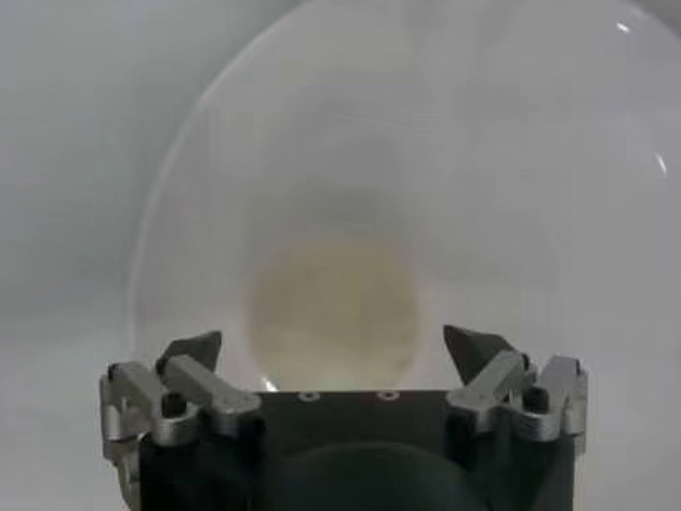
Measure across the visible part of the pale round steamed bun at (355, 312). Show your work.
Actual size ≈ 8.0 cm
Edge pixels: (251, 314), (416, 311)
Apparent size = √((416 - 251)² + (314 - 311)²) = 165 px
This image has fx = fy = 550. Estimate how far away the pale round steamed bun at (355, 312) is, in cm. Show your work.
Distance = focal length · actual size / apparent size = 550 · 8.0 / 165 = 26.7 cm
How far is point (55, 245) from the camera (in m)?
0.25
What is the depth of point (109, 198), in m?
0.25
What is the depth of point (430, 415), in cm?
15.5
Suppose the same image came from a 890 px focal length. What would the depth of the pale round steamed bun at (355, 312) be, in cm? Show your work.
Distance = focal length · actual size / apparent size = 890 · 8.0 / 165 = 43.2 cm
